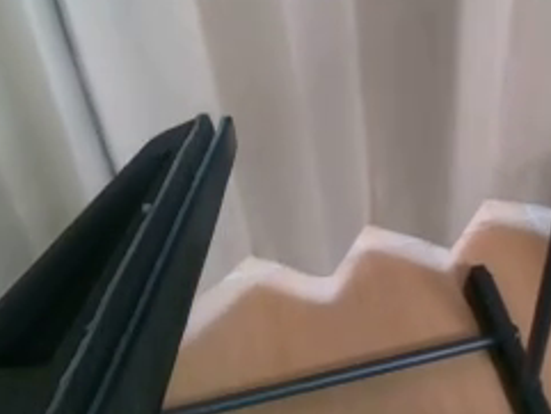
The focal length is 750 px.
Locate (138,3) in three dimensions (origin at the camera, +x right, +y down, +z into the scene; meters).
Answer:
(-0.127, -0.197, 0.761)

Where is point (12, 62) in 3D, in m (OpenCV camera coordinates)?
(-0.240, -0.138, 0.773)

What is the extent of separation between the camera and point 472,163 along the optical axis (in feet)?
3.233

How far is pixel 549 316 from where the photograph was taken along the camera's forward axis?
77.9cm

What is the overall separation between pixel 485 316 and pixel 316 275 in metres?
0.242

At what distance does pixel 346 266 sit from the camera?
1086mm

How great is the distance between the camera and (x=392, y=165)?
1.003 m

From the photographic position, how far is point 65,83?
0.779 meters

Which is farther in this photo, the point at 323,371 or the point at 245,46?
the point at 323,371

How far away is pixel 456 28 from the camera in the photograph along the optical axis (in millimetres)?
819

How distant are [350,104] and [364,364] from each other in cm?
33.6

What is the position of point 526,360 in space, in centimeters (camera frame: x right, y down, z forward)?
(29.6, 18.3, 85.2)

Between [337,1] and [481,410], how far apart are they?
0.527 m

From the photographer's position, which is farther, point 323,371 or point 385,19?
point 323,371

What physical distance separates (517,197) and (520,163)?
69 mm

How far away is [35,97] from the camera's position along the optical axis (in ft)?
2.602

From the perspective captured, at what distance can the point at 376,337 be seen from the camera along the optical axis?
3.329ft

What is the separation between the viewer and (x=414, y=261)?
109.7 centimetres

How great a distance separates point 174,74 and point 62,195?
0.616ft

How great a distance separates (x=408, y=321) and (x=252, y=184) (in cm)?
28.6
